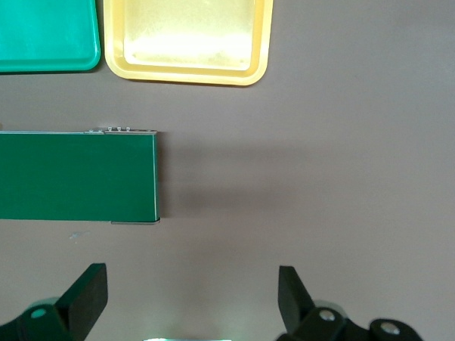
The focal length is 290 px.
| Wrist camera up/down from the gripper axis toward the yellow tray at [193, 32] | Up. |
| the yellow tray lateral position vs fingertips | Left: 0.8 inches. |
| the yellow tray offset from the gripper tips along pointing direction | 14.1 inches. |
